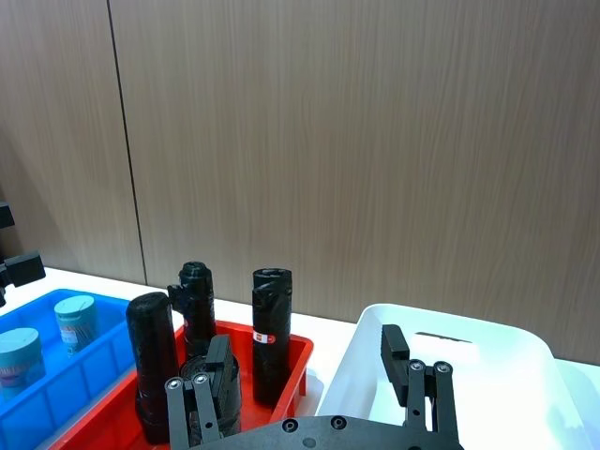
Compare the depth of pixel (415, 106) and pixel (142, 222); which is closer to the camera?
Pixel (415, 106)
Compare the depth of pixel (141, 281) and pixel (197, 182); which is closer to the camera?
Pixel (197, 182)
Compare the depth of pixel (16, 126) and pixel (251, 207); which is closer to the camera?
Pixel (251, 207)
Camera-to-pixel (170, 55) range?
~0.596 m
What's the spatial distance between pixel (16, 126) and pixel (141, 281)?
~0.402 m
